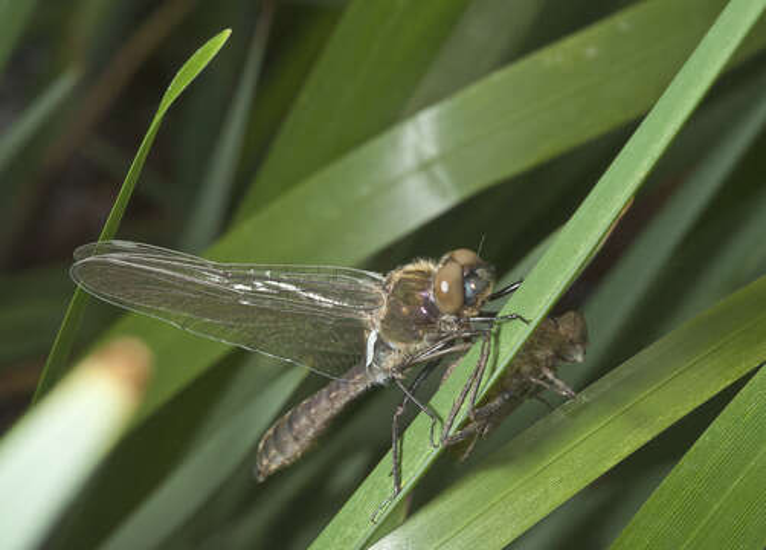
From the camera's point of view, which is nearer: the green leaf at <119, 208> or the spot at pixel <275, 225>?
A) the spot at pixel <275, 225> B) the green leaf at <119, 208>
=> B
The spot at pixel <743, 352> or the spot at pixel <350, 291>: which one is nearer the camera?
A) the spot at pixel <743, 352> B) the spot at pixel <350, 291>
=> A
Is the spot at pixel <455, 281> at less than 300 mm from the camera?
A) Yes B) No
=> A
